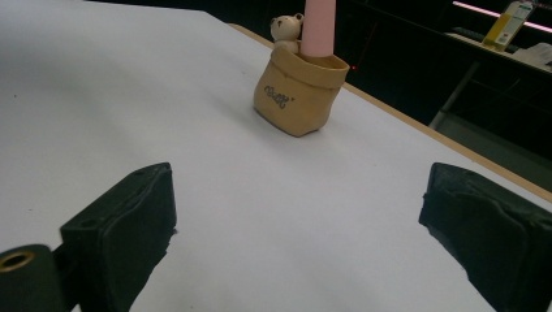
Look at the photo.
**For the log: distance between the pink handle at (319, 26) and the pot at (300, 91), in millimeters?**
I get 61 millimeters.

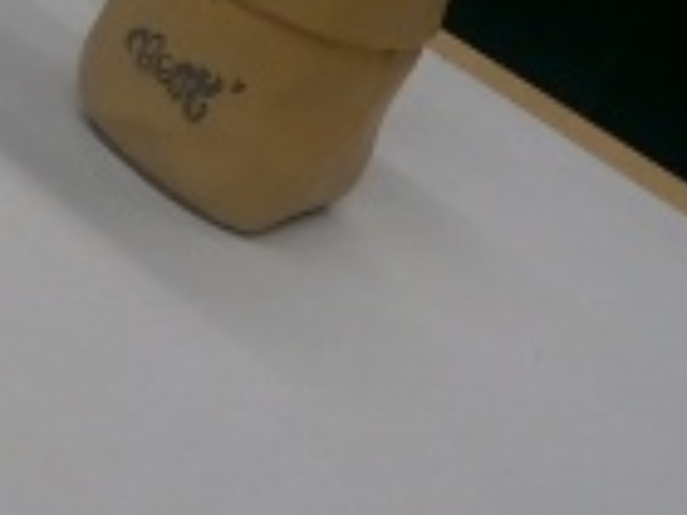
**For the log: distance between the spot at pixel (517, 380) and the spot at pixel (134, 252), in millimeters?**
I get 106 millimeters.

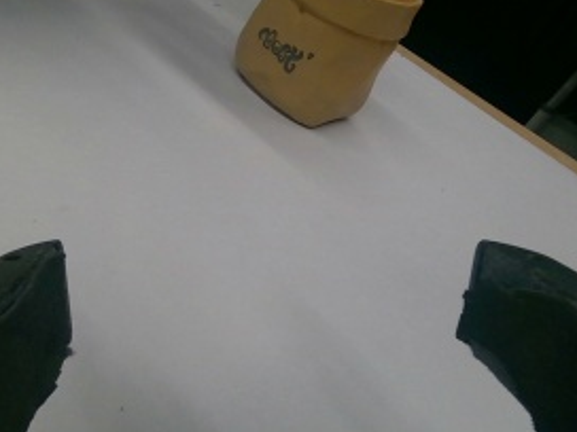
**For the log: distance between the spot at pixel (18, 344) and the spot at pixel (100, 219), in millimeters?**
I get 104 millimeters.

